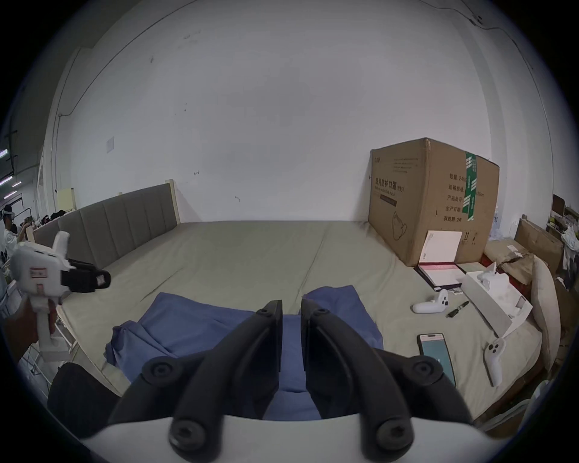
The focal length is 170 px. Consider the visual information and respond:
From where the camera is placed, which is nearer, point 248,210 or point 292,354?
point 292,354

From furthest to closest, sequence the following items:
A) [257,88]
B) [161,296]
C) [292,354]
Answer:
[257,88] > [161,296] > [292,354]

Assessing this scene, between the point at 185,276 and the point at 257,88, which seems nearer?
the point at 185,276

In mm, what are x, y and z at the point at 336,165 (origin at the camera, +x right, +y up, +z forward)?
(307, 425, 1025)

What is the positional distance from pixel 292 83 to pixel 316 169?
62.2cm

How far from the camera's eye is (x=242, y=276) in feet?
1.863

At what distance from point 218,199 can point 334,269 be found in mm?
992

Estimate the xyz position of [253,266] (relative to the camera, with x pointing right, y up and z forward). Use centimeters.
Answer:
(-13.4, -13.0, 62.3)

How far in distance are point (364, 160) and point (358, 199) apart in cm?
26.8

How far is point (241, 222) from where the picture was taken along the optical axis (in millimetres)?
1168

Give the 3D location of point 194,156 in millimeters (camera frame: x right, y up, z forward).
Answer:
(-713, 569, 1088)

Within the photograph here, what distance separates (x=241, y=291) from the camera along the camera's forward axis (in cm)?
49.4

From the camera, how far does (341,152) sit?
991mm

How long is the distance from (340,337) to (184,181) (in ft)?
4.811

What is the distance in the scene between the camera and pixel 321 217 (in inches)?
45.27

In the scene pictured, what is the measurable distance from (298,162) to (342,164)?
0.280 metres

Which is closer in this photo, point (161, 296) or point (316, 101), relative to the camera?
point (161, 296)

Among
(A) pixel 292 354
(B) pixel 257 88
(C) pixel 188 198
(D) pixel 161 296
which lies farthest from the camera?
(C) pixel 188 198

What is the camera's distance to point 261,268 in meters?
0.617

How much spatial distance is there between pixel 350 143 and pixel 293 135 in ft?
1.208

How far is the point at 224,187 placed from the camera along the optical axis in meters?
1.154

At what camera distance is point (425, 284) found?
17.71 inches

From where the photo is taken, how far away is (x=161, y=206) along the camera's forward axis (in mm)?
1053
